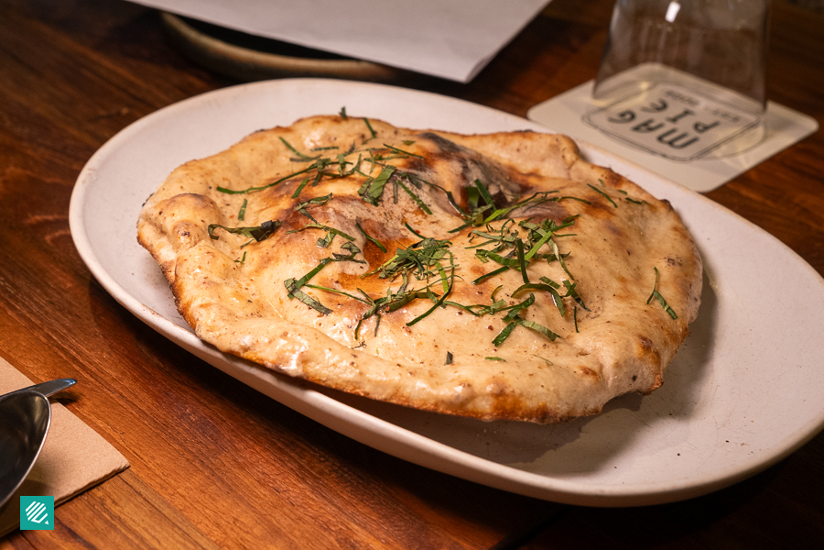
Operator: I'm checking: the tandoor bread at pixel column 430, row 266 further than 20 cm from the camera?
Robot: yes
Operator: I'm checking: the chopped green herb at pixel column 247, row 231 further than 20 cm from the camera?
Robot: yes
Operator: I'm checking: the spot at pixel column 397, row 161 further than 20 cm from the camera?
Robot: yes
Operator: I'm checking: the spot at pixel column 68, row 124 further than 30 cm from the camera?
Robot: yes
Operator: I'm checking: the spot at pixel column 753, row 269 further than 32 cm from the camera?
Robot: yes
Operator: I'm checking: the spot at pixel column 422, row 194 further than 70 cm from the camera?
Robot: no
